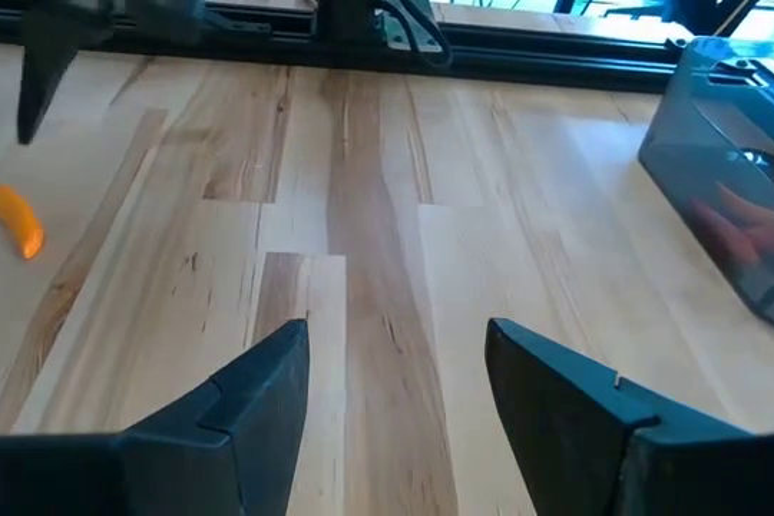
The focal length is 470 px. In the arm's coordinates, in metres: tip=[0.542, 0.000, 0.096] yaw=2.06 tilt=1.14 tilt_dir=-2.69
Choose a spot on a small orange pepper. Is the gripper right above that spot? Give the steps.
Small orange pepper: pixel (7, 207)
Where the gripper would land: (366, 486)
Error right in the picture ~ -0.195 m
Error up in the picture ~ 0.130 m
Picture right, in the arm's axes = (cos(yaw), sin(yaw)) = (cos(2.06), sin(2.06)) = (-0.470, 0.883)
Picture up, in the arm's axes = (-sin(yaw), cos(yaw)) = (-0.883, -0.470)
Move = error right * picture right + error up * picture up = -0.195 * (-0.470, 0.883) + 0.130 * (-0.883, -0.470) = (-0.023, -0.233) m
New position = tip + move = (0.542, 0.000) + (-0.023, -0.233) = (0.519, -0.233) m
Distance to move = sqrt((-0.023)**2 + (-0.233)**2) = 0.234 m
Lined up (within 0.02 m)? 0.234 >= 0.02, so no
